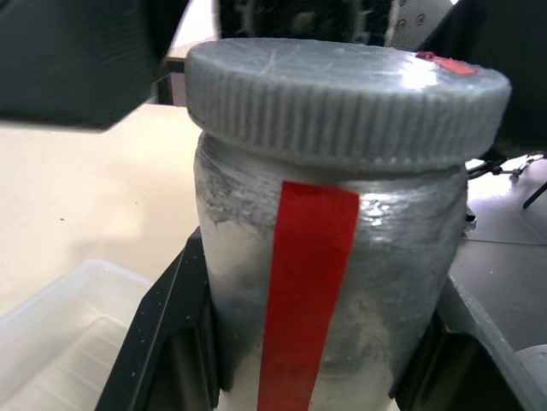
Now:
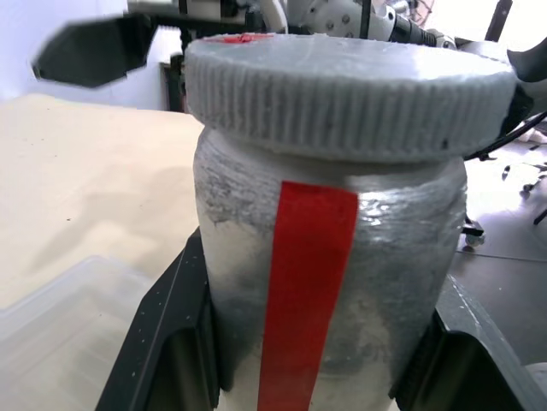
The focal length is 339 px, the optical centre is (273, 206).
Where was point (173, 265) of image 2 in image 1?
on the gripper
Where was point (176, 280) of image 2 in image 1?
on the gripper
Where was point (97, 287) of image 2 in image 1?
[94, 288]
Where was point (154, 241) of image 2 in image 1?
[151, 239]
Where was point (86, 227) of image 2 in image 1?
[80, 226]
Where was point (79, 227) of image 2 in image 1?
[72, 227]
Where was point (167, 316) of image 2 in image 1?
on the gripper
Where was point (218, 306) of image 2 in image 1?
on the gripper
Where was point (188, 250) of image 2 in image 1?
on the gripper
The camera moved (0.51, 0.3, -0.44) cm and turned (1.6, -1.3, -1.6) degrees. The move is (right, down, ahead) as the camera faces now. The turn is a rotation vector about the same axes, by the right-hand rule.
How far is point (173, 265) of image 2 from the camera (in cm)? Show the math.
Match in image 1: it moves with the camera, so can't triangulate
Depth by eye ≈ 6.9 cm
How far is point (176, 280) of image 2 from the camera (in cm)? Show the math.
Match in image 1: it moves with the camera, so can't triangulate
Depth by eye ≈ 6.5 cm
